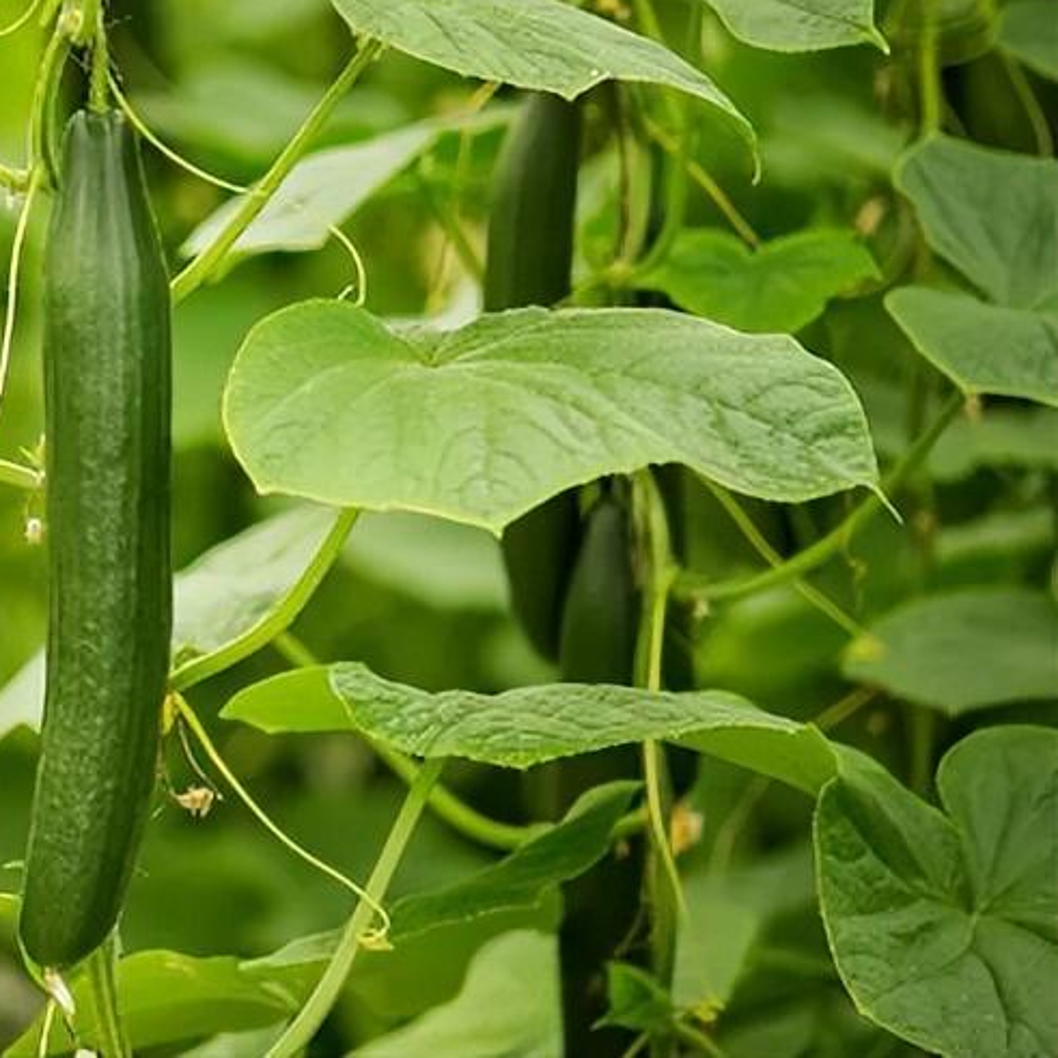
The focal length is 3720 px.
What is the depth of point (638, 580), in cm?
159.8
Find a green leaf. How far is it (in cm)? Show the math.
Location: (529, 412)
Opposite edges: (225, 406), (865, 419)
Size in pixels = sqrt((865 - 225)^2 + (419 - 406)^2) = 640 px
Actual size: about 21.8 cm
Depth = focal length * actual size / size in pixels = 3720 * 21.8 / 640 = 126.7 cm
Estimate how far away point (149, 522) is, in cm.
128.1
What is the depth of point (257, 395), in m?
1.259
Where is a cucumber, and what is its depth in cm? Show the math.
Location: (102, 546)
Opposite edges: (76, 959), (115, 119)
Size in pixels = sqrt((115 - 76)^2 + (959 - 119)^2) = 841 px
Actual size: about 28.9 cm
Depth = focal length * actual size / size in pixels = 3720 * 28.9 / 841 = 127.8 cm
